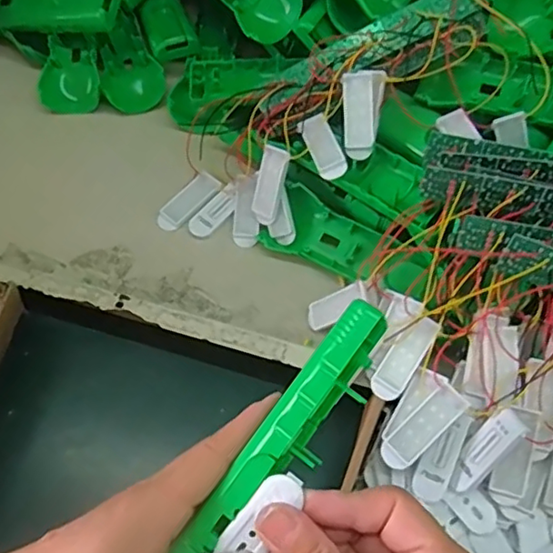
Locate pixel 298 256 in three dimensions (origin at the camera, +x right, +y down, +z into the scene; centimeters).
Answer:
(1.6, -1.4, 43.5)

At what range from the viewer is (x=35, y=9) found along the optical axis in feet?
1.573

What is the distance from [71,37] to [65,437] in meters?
0.319

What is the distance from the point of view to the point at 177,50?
0.490m

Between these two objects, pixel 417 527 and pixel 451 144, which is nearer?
pixel 417 527

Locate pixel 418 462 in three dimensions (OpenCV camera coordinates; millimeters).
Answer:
(84, 109, 357)

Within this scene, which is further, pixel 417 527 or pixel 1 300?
pixel 1 300

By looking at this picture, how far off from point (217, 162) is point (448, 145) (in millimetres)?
178

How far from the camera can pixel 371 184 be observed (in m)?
0.421

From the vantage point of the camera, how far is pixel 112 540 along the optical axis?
235 mm

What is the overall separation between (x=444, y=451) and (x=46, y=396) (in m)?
0.271

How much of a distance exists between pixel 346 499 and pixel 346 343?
0.065m

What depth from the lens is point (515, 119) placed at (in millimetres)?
397

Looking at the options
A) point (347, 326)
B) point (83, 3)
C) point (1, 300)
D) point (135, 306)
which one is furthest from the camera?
point (83, 3)

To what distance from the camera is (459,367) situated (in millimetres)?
374

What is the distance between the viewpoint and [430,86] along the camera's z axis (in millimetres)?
440

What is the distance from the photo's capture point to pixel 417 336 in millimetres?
373

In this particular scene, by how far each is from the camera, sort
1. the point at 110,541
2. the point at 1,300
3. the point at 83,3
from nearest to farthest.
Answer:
the point at 110,541 → the point at 1,300 → the point at 83,3

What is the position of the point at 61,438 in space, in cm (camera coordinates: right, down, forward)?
(-15.1, 11.4, 42.3)

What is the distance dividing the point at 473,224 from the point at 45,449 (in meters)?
0.321

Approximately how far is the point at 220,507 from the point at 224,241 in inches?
9.12

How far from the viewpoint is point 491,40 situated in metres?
0.398

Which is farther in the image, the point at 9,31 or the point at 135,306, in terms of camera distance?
the point at 9,31
